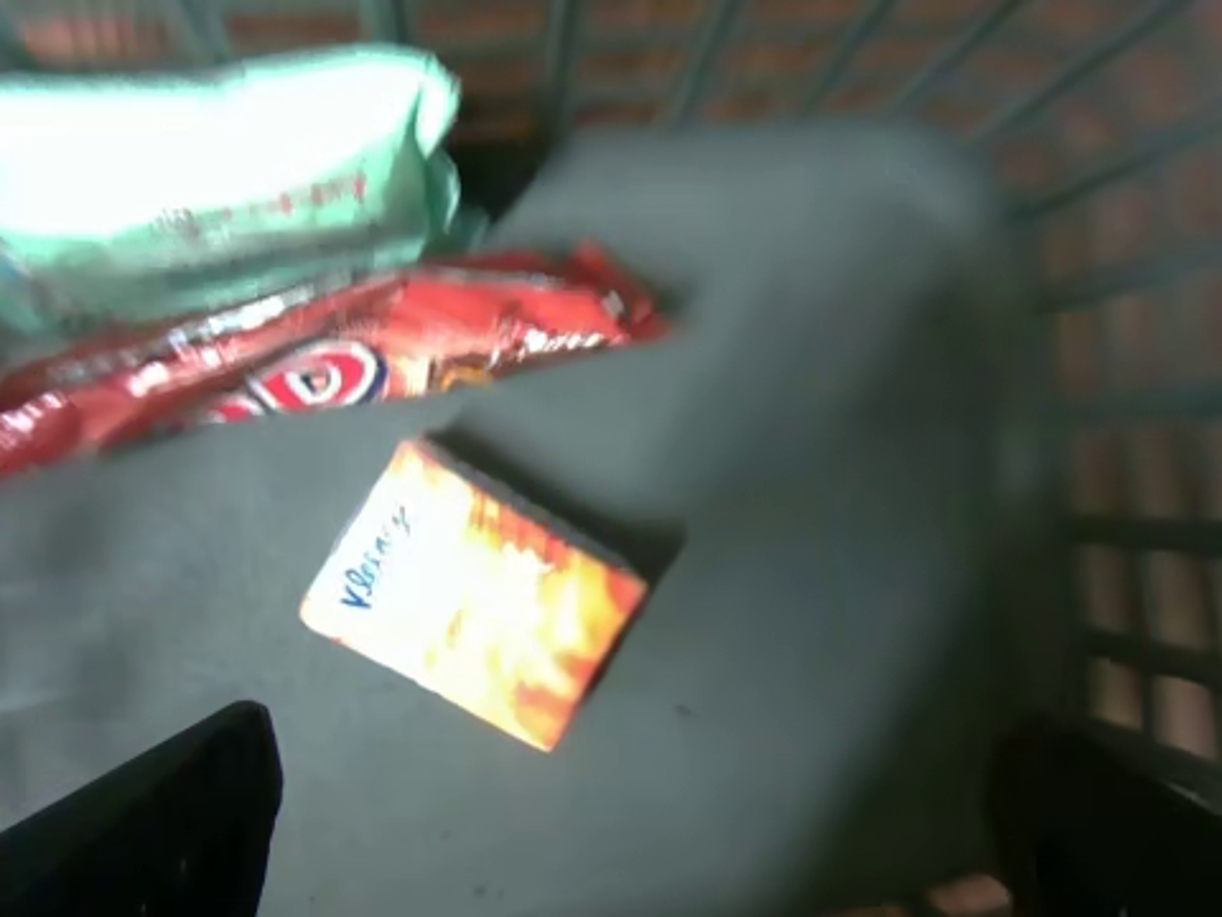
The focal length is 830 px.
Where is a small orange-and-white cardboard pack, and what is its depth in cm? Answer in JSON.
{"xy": [474, 592], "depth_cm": 20.7}
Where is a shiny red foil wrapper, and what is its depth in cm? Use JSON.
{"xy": [291, 370], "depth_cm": 21.1}
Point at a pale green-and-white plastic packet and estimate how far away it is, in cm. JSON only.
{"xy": [138, 166], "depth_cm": 15.7}
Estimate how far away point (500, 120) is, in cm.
20.7
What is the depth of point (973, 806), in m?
0.261
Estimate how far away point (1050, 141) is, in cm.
23.2
